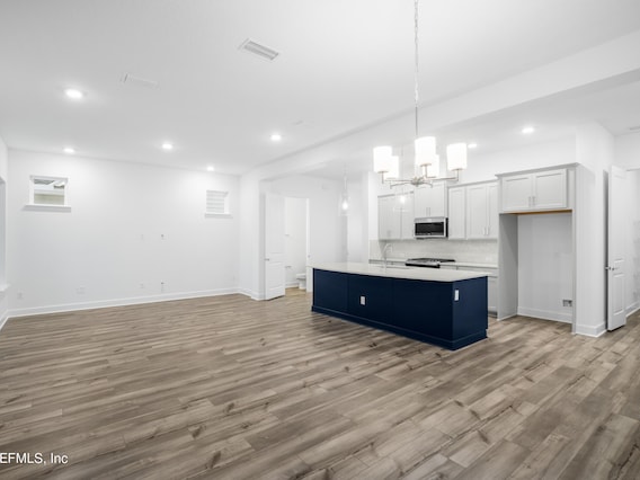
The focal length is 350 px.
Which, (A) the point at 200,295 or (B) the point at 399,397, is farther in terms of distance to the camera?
(A) the point at 200,295

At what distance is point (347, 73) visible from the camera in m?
3.30

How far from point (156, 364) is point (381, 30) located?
12.4 ft

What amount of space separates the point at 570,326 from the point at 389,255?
11.7ft

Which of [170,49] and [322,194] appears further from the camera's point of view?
[322,194]

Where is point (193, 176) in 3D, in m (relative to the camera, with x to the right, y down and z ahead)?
(-2.89, -1.45, 7.73)

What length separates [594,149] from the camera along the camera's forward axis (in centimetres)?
497

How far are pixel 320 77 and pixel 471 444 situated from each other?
3253mm

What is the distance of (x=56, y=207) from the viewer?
20.0ft

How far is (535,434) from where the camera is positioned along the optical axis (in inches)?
94.9

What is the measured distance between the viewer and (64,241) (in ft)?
20.3

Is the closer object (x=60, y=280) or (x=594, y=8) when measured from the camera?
(x=594, y=8)

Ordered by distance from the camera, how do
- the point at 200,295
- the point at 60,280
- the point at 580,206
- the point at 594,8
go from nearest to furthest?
the point at 594,8
the point at 580,206
the point at 60,280
the point at 200,295

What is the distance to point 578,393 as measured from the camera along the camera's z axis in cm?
305

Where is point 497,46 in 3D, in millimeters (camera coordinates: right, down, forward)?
(1423, -1555, 2845)

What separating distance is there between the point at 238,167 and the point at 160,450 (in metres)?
6.18

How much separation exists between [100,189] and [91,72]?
407 cm

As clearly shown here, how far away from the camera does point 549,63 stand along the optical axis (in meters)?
3.13

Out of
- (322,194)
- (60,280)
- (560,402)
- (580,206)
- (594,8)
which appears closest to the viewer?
(594,8)

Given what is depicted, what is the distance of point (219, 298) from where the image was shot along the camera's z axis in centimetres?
771

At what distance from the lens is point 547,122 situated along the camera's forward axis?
15.7 ft

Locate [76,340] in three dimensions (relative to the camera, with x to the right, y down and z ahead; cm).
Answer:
(-322, 133, 441)

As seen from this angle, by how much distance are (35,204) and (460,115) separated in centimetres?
695
